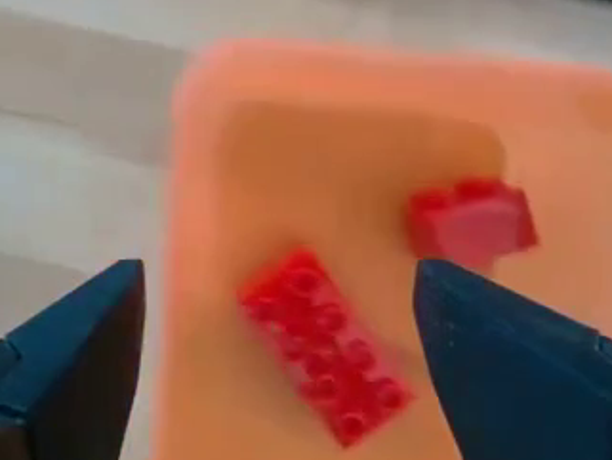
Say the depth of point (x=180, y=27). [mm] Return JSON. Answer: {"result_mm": 220}
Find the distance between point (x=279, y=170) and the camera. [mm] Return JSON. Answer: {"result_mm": 228}
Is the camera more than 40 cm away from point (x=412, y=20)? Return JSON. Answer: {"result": false}
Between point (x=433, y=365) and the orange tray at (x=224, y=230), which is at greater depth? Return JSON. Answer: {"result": "orange tray at (x=224, y=230)"}
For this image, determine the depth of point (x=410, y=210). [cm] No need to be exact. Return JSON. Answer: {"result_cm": 22}
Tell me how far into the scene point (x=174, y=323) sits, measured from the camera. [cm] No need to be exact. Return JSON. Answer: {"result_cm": 23}
